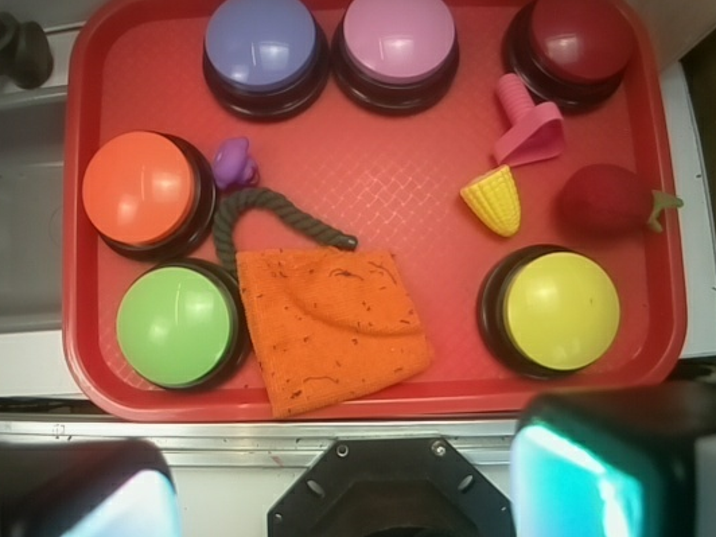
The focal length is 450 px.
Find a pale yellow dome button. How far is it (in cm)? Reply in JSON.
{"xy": [561, 310], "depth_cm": 26.2}
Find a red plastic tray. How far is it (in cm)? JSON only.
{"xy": [384, 179], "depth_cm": 30.0}
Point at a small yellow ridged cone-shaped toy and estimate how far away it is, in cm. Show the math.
Pixel: (494, 199)
Endpoints: (481, 175), (512, 236)
Apparent span = sqrt((512 - 481)**2 + (236 - 175)**2) = 68 px
Physical span ~ 4.4 cm
Distance = focal length * physical span / apparent span = 450 * 4.4 / 68 = 29.1 cm
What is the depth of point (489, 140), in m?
0.30
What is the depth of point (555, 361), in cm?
26.4
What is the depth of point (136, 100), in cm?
30.3
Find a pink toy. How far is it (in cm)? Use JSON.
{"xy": [530, 124], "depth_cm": 26.6}
